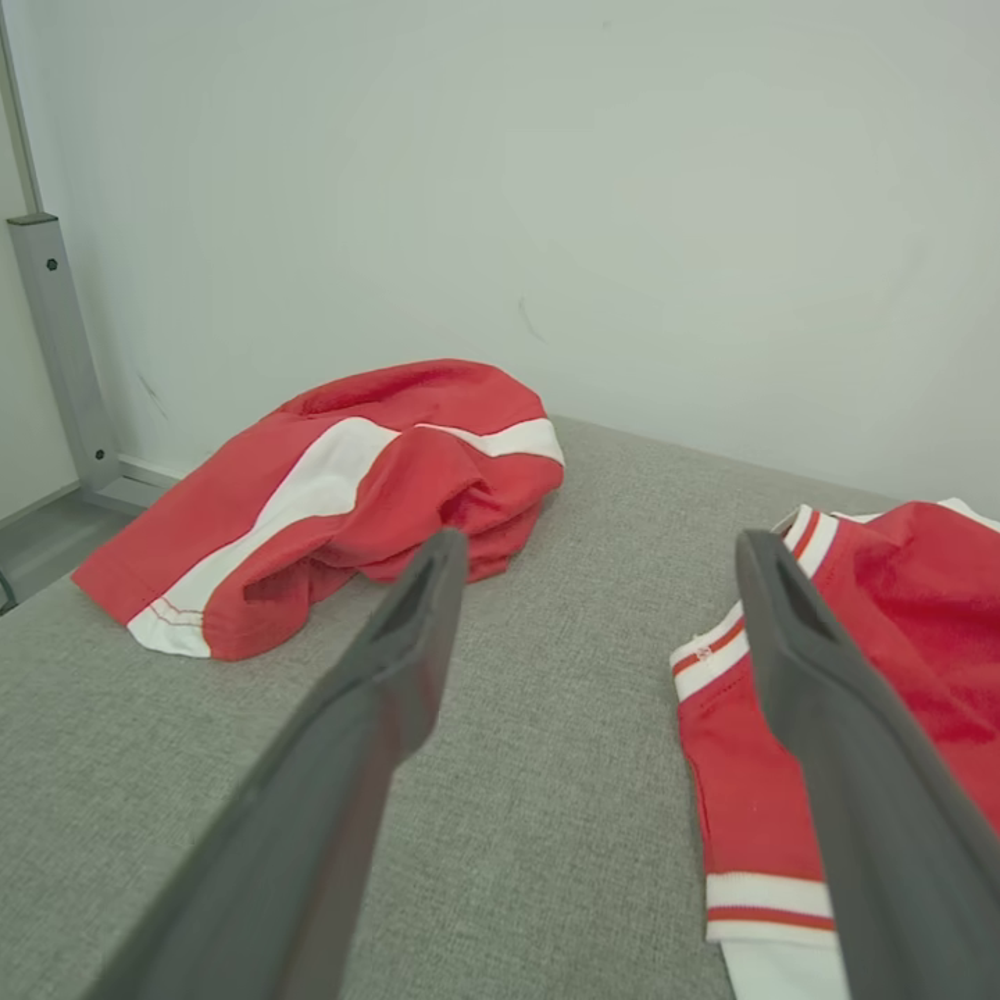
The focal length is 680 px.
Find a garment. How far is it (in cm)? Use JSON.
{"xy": [411, 449], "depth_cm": 28.0}
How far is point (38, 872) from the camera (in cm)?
17.9
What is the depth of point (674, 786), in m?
0.216
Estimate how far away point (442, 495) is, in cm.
27.4
